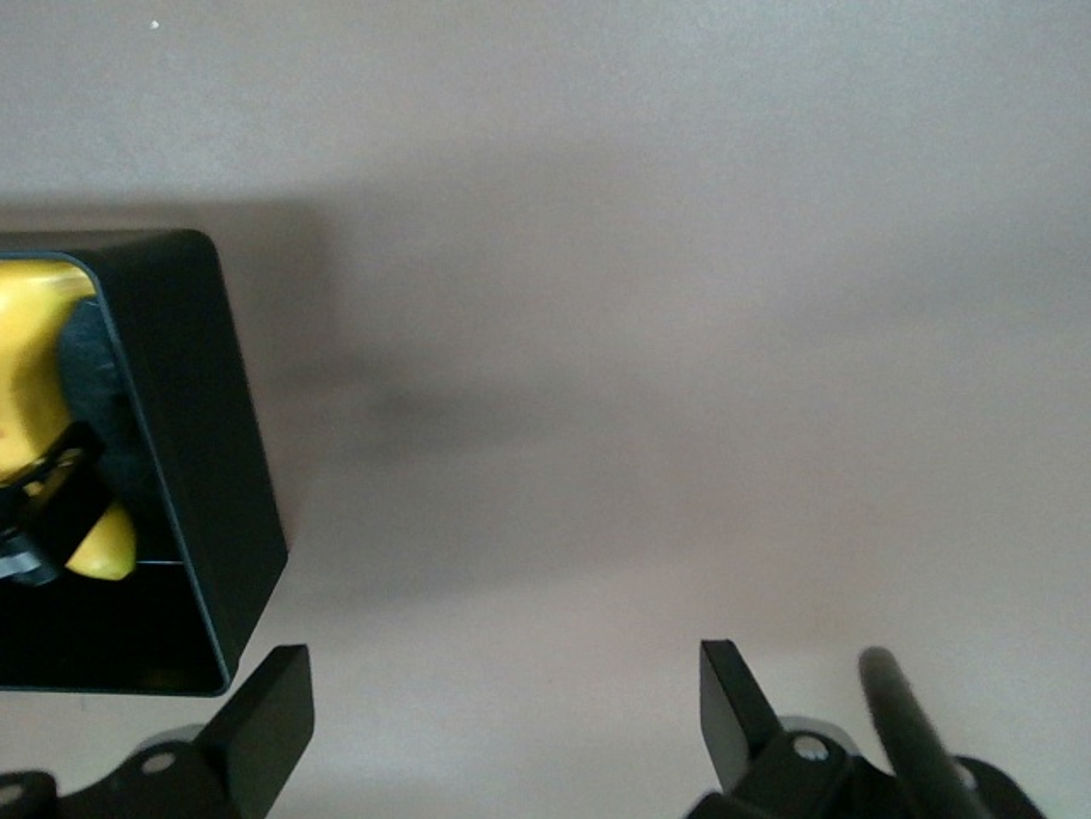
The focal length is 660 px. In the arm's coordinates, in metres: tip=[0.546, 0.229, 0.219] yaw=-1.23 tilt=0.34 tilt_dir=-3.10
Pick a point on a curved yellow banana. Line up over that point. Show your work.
Curved yellow banana: pixel (40, 290)
Spot straight below the gripper: (564, 354)
Gap right in the image ≈ -0.223 m
Gap up in the image ≈ 0.054 m
Image right, in the arm's axes = (cos(yaw), sin(yaw)) = (cos(-1.23), sin(-1.23)) = (0.334, -0.942)
Image up, in the arm's axes = (-sin(yaw), cos(yaw)) = (0.942, 0.334)
Move = gap right × image right + gap up × image up = -0.223 × (0.334, -0.942) + 0.054 × (0.942, 0.334) = (-0.024, 0.228) m
Target = tip + move = (0.546, 0.229) + (-0.024, 0.228) = (0.522, 0.457) m
Length of the move = √((-0.024)² + 0.228²) = 0.229 m
Already lined up (within 0.02 m)? 0.229 ≥ 0.02, so no
